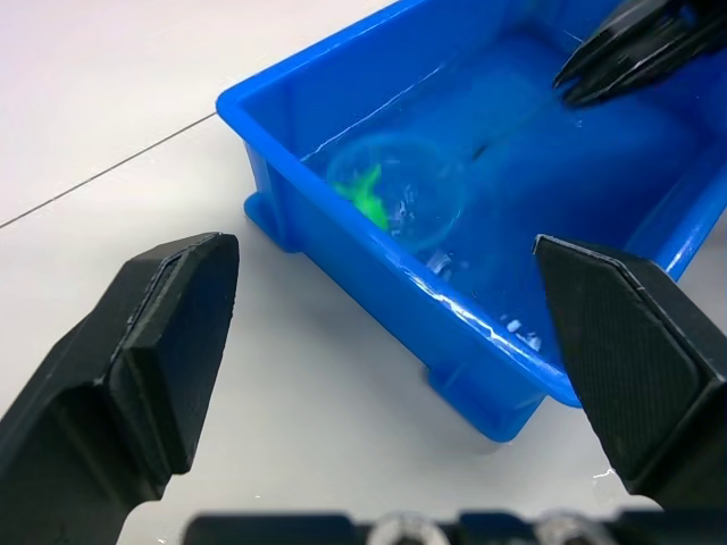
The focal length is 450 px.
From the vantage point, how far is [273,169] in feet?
0.633

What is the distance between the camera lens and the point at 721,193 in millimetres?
190

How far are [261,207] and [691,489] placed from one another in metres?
0.219

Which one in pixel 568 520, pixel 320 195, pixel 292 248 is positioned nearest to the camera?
pixel 568 520

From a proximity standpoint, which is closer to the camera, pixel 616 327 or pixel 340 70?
pixel 616 327

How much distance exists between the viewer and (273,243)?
25.7 centimetres

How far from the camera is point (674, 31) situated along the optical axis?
0.610 feet

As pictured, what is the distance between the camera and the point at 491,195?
263 millimetres

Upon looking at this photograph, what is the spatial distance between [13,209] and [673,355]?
32.0 centimetres

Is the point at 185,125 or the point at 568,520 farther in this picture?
the point at 185,125

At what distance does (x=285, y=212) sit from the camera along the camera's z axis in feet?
0.721

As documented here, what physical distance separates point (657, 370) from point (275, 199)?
176 millimetres

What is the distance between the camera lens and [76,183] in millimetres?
268

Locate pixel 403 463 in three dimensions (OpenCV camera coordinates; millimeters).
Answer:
(19, 87, 202)

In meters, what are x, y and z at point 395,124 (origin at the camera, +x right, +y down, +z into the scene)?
(0.021, -0.093, 0.280)

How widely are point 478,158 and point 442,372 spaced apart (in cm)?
13.9

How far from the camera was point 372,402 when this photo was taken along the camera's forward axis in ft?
0.703

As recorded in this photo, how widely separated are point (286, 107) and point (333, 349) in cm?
12.3

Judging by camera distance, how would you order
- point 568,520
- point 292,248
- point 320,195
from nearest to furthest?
point 568,520 < point 320,195 < point 292,248

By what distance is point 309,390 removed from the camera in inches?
8.55

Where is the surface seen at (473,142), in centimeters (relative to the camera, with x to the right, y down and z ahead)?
(7.0, -8.2, 28.2)

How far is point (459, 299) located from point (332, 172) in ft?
0.452
